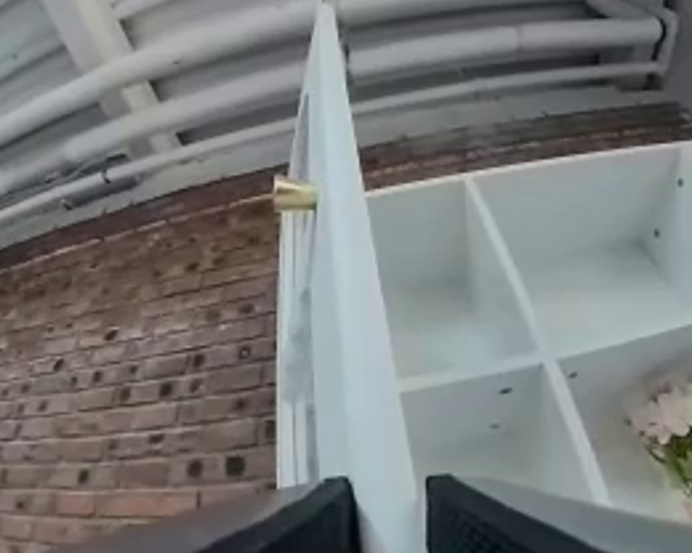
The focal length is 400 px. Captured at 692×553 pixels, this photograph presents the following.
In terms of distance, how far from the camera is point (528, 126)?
117.8 cm

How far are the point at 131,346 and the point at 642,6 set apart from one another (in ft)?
5.914

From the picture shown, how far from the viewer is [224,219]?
1165mm

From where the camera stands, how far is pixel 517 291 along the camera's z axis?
1.443 ft

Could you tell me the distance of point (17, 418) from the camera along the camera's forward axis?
0.858 meters

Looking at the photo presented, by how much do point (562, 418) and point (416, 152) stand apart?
991 mm

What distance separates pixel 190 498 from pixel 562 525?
0.766 meters

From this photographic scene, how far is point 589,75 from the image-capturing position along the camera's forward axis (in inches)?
41.88

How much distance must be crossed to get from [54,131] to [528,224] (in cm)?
152.8

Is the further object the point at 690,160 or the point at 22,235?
the point at 22,235

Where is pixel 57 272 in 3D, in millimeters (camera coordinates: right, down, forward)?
(-964, -15, 1207)

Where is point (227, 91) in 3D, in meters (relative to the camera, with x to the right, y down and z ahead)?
(-0.339, -0.520, 1.068)

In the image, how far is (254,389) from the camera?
78.3cm

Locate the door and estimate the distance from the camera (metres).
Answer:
[344, 301], 0.137 metres

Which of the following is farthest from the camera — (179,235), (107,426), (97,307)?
(179,235)

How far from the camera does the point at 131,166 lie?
120.1 cm

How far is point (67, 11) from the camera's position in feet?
3.237

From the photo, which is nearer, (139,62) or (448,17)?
(139,62)
